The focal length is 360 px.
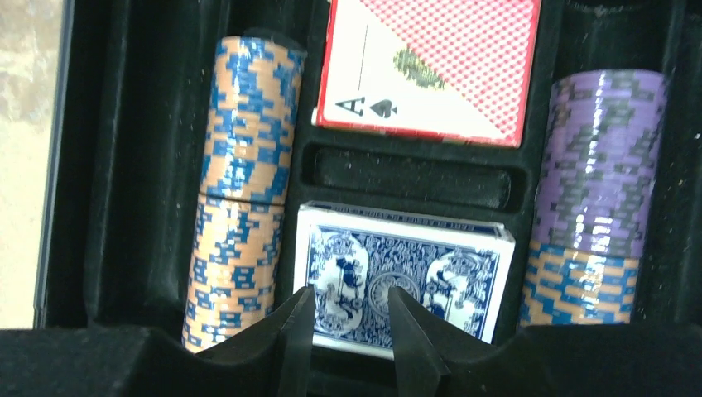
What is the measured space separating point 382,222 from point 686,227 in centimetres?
13.9

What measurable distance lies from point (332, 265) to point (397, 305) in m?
0.048

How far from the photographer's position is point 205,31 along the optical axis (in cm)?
19.3

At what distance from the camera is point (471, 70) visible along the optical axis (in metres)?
0.154

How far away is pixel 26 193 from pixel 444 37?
261 millimetres

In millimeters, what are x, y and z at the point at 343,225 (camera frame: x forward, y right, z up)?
(152, -6, -9)

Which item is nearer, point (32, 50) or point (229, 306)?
point (229, 306)

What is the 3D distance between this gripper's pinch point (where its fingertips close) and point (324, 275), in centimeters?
1.9

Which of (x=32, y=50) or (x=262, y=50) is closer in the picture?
(x=262, y=50)

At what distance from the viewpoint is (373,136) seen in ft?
0.551

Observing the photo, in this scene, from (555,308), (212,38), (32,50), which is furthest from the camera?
(32,50)

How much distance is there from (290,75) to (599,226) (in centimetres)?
13.8

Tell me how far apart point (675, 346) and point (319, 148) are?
157mm

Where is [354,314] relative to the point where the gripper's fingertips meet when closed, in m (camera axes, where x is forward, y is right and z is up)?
(0.016, 0.001, -0.014)

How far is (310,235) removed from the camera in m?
0.156

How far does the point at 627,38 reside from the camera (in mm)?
160

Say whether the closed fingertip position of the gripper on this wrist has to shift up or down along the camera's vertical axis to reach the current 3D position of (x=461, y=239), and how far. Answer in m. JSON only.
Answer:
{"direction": "up", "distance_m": 0.021}

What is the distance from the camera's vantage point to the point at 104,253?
0.175 metres

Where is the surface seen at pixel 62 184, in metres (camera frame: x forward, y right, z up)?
(0.161, -0.134, 0.009)

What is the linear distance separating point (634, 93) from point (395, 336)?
122mm

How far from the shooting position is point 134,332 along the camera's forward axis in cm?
3.3

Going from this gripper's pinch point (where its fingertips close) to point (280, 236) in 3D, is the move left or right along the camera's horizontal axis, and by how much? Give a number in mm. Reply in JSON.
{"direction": "left", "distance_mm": 34}

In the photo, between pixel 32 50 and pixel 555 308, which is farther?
pixel 32 50

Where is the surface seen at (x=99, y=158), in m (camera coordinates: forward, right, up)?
(0.172, -0.125, 0.022)

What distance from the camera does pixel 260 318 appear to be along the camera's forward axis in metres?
0.162

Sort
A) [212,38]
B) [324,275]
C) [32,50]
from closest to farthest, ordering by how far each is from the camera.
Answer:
[324,275], [212,38], [32,50]

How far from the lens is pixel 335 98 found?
0.534 ft
